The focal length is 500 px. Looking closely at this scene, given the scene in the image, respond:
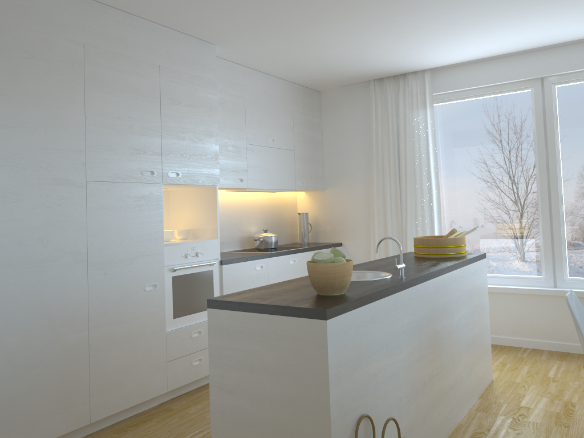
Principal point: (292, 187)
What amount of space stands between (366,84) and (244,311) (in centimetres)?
399

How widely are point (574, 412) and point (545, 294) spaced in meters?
1.49

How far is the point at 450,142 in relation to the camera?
5128 millimetres

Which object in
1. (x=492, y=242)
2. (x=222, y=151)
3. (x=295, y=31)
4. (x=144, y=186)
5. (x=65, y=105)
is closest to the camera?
(x=65, y=105)

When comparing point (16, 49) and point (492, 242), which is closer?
point (16, 49)

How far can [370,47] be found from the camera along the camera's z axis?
14.3 ft

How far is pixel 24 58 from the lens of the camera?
9.22 ft

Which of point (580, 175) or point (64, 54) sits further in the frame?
point (580, 175)

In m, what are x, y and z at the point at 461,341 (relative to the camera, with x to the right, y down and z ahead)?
(1.07, 0.98, 3.19)

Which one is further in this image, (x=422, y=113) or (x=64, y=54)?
(x=422, y=113)

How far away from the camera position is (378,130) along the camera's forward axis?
213 inches

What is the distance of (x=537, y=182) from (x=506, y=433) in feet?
8.22

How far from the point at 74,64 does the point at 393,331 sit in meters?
2.39

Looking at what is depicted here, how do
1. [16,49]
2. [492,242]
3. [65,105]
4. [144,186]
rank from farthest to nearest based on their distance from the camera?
[492,242] > [144,186] > [65,105] > [16,49]

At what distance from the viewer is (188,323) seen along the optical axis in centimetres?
373

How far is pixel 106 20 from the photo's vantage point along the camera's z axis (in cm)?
327

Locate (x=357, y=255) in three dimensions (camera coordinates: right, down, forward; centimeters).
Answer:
(72, 75, 559)

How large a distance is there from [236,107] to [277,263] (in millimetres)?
1484

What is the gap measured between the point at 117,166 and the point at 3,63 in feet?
2.88

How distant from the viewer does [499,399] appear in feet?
11.2

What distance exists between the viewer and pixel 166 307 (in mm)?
3566

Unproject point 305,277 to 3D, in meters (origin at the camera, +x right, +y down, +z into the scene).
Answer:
(0.08, 0.50, 2.79)

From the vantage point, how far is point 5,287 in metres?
2.65
